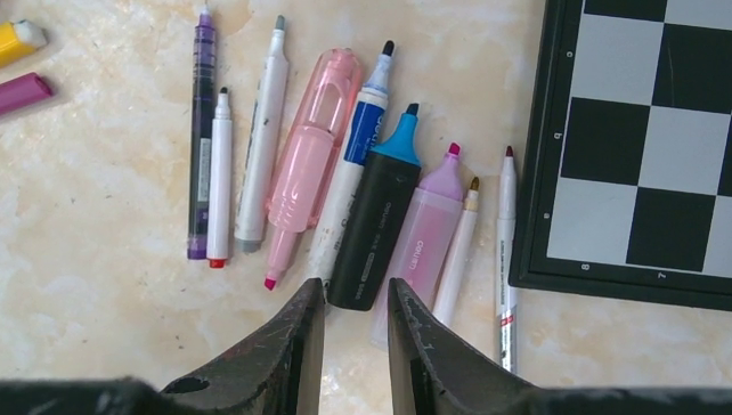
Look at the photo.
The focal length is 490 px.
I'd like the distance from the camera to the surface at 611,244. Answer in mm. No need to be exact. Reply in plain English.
Depth: 220mm.
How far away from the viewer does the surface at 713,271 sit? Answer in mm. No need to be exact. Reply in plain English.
About 220mm from the camera.
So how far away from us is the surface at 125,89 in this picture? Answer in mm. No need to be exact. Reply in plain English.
The depth is 242mm.
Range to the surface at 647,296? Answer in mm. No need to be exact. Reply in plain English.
It's about 220mm away.
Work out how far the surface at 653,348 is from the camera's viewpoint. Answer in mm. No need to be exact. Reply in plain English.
It's about 243mm away.
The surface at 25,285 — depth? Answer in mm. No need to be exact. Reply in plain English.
Maybe 248mm.
